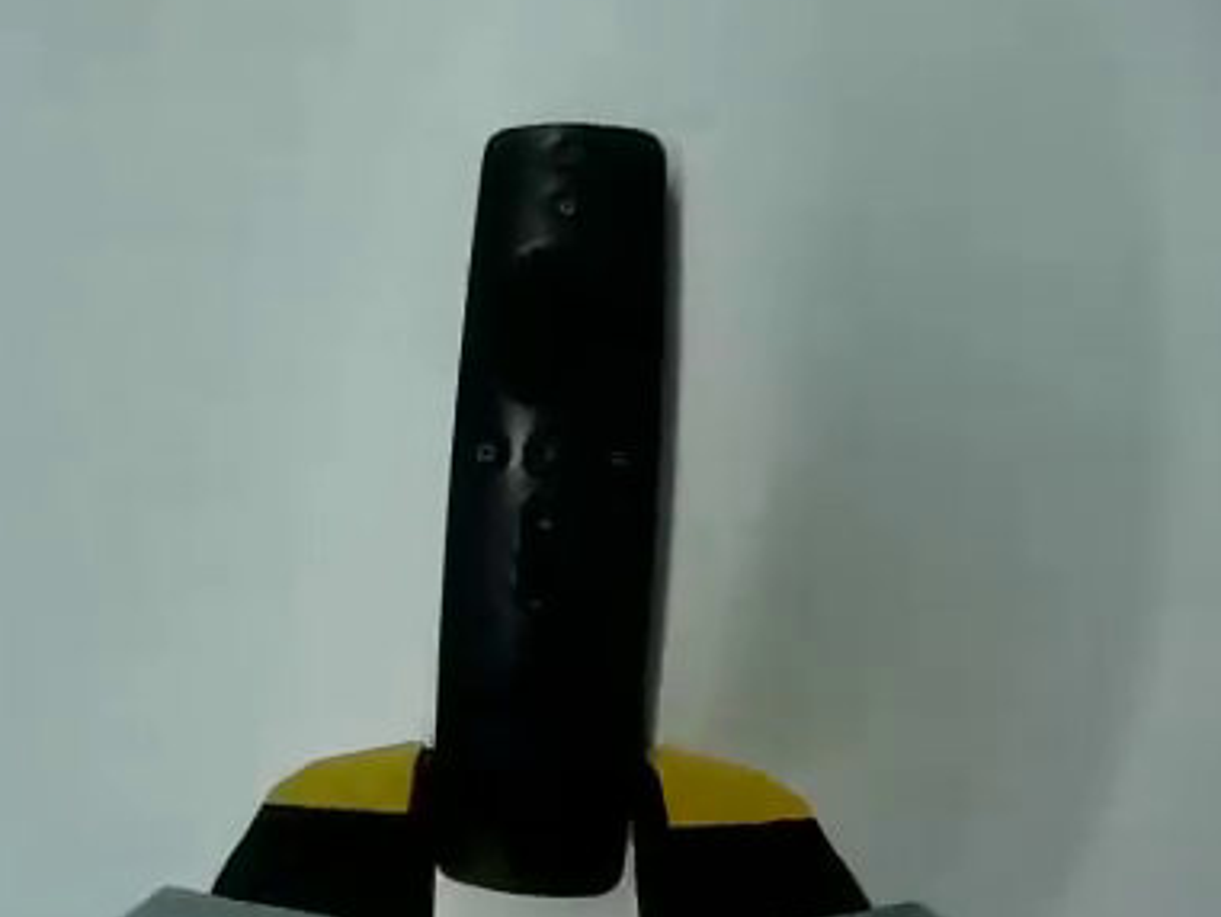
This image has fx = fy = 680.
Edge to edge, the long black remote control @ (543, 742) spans 1.5 inches.
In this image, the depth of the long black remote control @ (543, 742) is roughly 4.1 inches.
